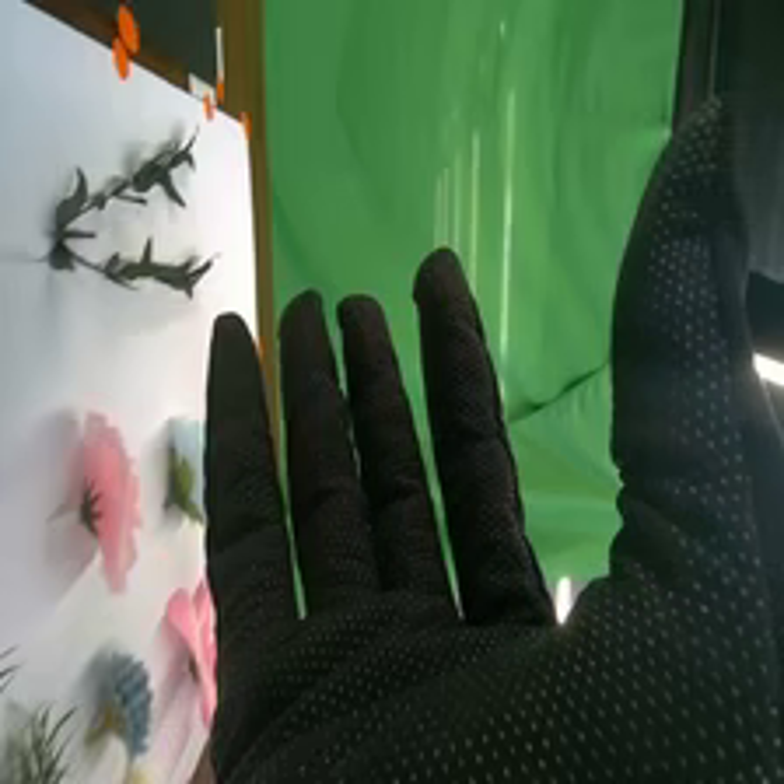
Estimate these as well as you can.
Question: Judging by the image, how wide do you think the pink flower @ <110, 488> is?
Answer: about 2.7 cm

